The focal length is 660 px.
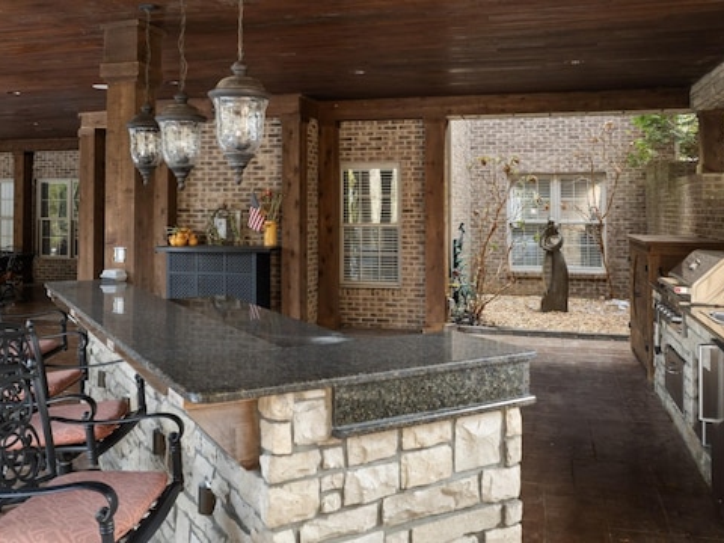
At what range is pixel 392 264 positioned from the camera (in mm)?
8950

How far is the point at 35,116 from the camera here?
10.4 metres

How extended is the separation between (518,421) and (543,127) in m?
11.0

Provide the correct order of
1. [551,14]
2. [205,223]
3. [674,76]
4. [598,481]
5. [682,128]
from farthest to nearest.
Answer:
[682,128] > [205,223] > [674,76] > [551,14] > [598,481]

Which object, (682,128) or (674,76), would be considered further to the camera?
(682,128)

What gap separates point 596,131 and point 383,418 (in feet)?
37.0

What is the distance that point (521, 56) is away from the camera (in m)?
6.24

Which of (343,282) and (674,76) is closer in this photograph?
(674,76)

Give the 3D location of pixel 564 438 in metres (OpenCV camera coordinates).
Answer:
(1.41, 1.16, 4.59)

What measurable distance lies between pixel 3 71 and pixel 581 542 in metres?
7.09

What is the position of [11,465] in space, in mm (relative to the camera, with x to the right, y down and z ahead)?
(-1067, 590, 1998)

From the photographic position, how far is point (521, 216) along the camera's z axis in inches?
494

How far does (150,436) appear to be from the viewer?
292 cm

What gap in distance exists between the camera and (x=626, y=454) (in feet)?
14.0

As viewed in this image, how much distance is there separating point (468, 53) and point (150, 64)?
288 cm

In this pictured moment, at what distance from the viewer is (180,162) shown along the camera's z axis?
370 cm

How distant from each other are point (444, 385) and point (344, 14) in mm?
3680

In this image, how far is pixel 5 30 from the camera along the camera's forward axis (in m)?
5.29

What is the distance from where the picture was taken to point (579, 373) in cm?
658

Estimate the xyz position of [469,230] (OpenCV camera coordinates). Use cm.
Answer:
(203, -78, 1246)

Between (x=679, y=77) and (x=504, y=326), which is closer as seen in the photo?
(x=679, y=77)

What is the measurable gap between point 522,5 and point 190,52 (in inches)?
116

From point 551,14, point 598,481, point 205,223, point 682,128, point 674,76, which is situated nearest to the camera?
point 598,481
